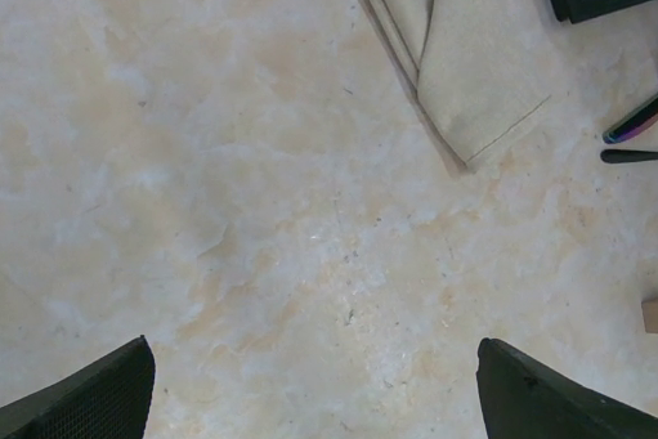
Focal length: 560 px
**In this frame, does nudging the soft beige-cream cloth napkin at pixel (456, 37) right put more distance between it and the gripper? Return a boolean.**
True

**Picture the gripper moving 0.6 metres forward the way it points: would its fingertips end up past the soft beige-cream cloth napkin at pixel (456, 37)? Return a boolean.**
True

